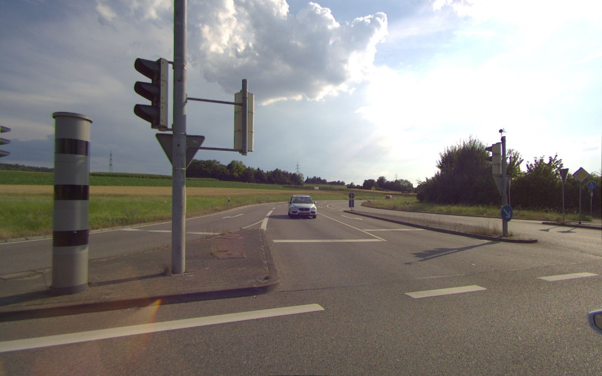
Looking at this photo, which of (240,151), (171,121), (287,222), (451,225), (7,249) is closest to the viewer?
(171,121)

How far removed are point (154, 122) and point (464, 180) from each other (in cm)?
4140

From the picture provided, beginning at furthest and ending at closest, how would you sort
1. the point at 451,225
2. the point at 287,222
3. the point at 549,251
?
the point at 287,222
the point at 451,225
the point at 549,251

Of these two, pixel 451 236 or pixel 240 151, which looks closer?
pixel 240 151

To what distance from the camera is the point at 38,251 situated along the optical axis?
7291mm

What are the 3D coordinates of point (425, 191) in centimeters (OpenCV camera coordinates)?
(2027, 16, 5121)

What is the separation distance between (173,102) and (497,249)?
8.71 m

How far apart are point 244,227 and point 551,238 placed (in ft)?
35.8

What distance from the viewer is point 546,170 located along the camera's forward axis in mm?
31280

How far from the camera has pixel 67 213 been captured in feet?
13.7

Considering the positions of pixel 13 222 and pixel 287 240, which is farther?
pixel 13 222

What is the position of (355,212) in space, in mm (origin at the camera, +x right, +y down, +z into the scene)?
(4061, 1713, 24168)

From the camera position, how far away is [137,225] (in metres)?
13.0

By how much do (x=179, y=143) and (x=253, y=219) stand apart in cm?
1162

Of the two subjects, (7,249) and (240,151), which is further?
(7,249)

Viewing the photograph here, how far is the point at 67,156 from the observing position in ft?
13.7

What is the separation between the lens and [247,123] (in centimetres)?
608

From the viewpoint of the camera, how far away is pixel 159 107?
5.22 metres

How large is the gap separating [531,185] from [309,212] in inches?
1012

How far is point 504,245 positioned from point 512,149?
1390 inches

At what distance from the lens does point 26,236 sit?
962cm

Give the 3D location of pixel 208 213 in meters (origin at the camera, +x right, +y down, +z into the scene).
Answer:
(-6.37, 1.50, 20.76)

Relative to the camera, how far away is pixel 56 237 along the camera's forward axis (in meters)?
9.75
